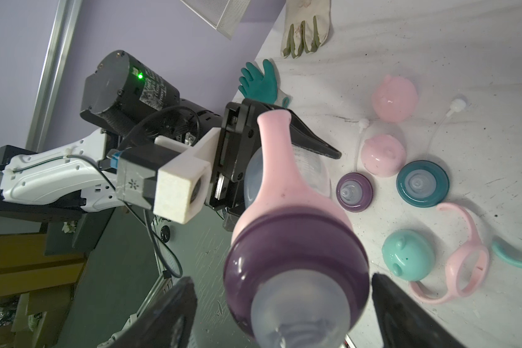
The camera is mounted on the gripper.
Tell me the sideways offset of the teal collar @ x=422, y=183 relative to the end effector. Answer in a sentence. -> The lateral offset of the teal collar @ x=422, y=183 from the gripper fingertips is 20.8 centimetres right.
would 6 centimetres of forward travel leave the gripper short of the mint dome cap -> yep
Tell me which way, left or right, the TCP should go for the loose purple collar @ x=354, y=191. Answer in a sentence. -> In the photo, the loose purple collar @ x=354, y=191 is found to the right of the gripper.
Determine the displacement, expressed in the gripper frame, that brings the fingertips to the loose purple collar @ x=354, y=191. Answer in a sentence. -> In the end effector's frame, the offset from the fingertips to the loose purple collar @ x=354, y=191 is 12.9 centimetres right, 11.1 centimetres down and 25.3 centimetres forward.
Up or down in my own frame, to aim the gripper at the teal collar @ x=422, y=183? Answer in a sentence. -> For pointing at the teal collar @ x=422, y=183, the required vertical shift in the gripper's own frame is down.
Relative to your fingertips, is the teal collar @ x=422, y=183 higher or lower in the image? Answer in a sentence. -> In the image, the teal collar @ x=422, y=183 appears higher than the fingertips.
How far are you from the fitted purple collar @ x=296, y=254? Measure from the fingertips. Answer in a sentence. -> The fitted purple collar @ x=296, y=254 sits 2.9 centimetres from the gripper's fingertips.
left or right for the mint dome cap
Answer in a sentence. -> Horizontally, the mint dome cap is offset from the gripper to the right.
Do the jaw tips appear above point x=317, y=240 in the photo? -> Nope.
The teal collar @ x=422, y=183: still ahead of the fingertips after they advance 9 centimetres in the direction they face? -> yep
